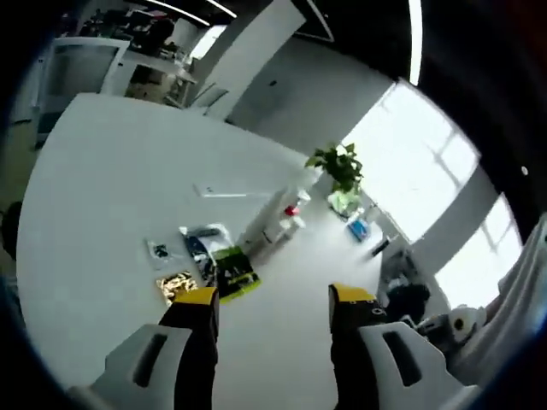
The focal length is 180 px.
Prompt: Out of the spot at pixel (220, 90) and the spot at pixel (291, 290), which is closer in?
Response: The spot at pixel (291, 290).

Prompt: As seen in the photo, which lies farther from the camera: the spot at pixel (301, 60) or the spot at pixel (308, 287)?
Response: The spot at pixel (301, 60).

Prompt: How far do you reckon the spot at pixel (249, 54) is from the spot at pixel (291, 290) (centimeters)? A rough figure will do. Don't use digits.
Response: Two hundred eighty-seven centimetres.

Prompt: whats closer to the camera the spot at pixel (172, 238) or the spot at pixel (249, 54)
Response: The spot at pixel (172, 238).

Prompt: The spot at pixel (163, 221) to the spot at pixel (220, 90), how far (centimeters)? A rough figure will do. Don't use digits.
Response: One hundred fifty-two centimetres.

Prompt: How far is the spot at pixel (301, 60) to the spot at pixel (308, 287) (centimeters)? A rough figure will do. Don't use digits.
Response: Three hundred fifty-seven centimetres.

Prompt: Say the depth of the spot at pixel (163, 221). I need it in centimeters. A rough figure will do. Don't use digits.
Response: Twenty-nine centimetres.

